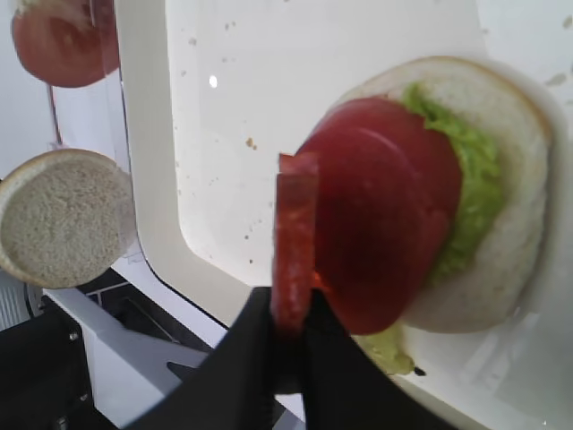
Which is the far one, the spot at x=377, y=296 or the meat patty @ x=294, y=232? spot at x=377, y=296
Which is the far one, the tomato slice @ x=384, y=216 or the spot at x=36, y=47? spot at x=36, y=47
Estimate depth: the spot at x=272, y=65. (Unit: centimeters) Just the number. 18.9
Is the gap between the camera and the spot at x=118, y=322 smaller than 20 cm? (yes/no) no
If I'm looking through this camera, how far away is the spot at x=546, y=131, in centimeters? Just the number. 11.7
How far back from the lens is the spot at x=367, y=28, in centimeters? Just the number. 15.3
